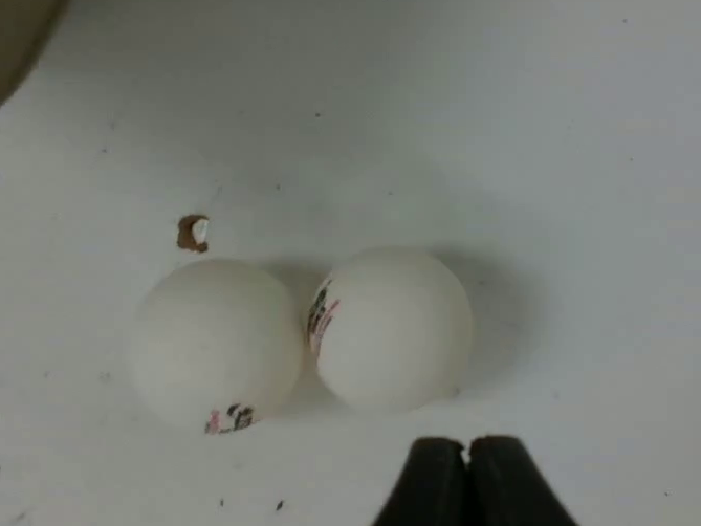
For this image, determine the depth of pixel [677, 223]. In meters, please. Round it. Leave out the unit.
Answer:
0.26
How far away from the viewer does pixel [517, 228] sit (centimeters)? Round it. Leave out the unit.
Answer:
26
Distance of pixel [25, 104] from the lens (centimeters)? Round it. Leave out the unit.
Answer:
25
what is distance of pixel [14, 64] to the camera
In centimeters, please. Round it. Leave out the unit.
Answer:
16
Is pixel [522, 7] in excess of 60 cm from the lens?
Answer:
nope
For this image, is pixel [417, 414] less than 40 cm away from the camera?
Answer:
yep
